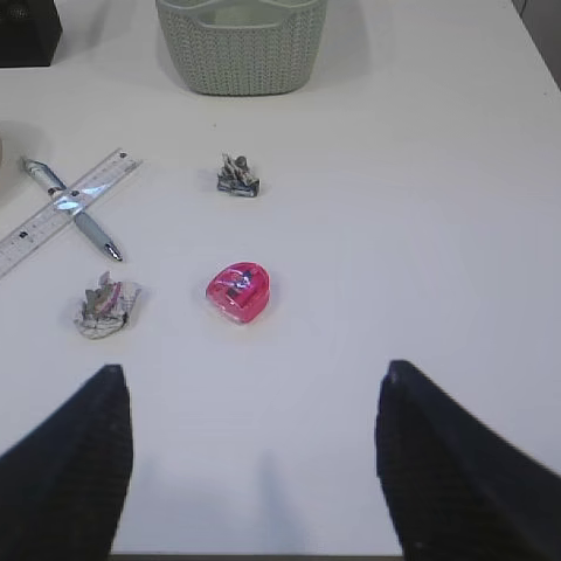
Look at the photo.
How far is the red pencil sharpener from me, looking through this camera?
38.1 cm
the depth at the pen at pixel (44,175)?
46.7 cm
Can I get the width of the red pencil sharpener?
4.1 cm
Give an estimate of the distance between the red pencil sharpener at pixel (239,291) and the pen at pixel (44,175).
20.2 cm
